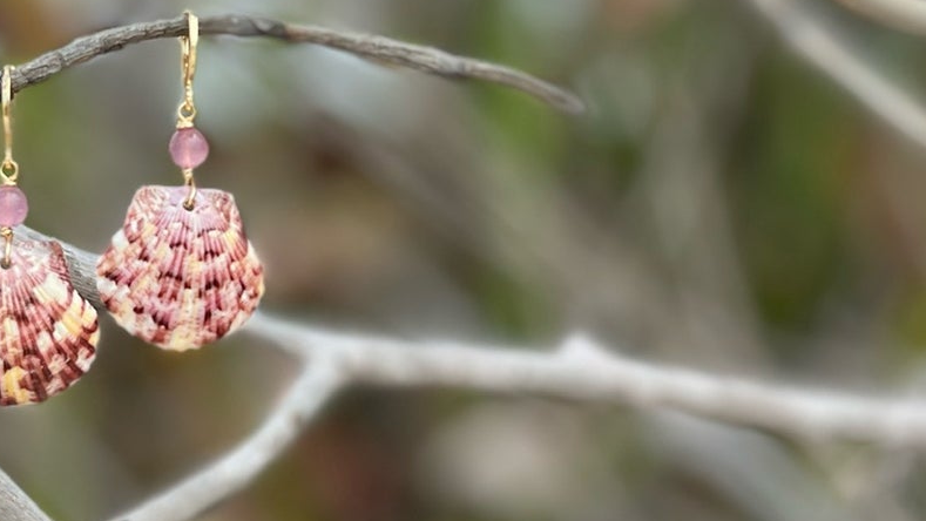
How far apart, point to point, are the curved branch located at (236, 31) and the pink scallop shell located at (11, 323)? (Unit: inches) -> ~2.0 in.
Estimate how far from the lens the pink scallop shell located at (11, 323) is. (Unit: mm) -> ~356 mm.
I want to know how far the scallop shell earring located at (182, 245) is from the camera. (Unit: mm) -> ~366 mm.
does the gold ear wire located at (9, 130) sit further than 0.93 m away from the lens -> No.
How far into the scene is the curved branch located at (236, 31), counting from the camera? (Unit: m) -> ~0.364 m.
